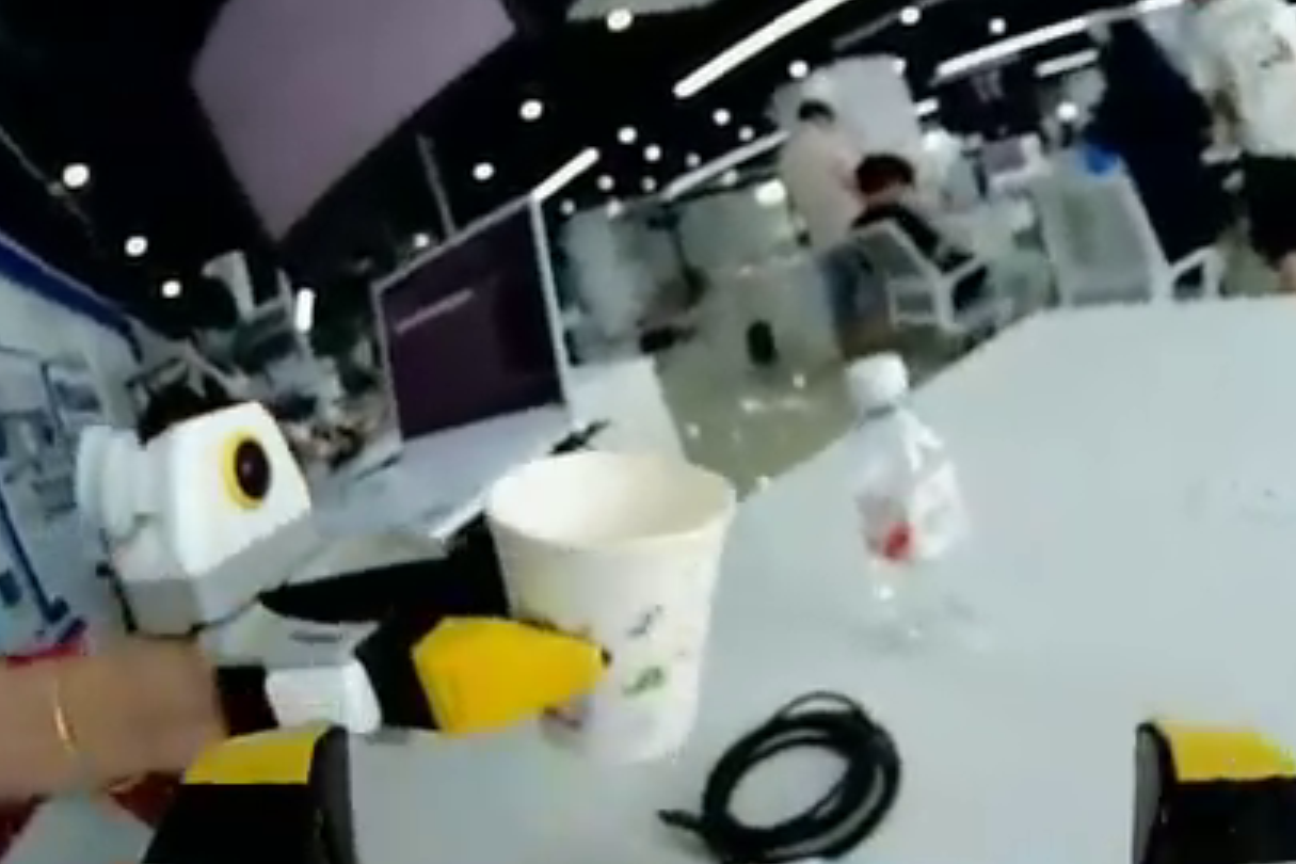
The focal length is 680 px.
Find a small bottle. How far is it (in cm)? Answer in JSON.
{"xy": [904, 481], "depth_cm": 36.6}
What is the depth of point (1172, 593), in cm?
34.0
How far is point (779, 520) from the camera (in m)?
0.650
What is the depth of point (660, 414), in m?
2.129
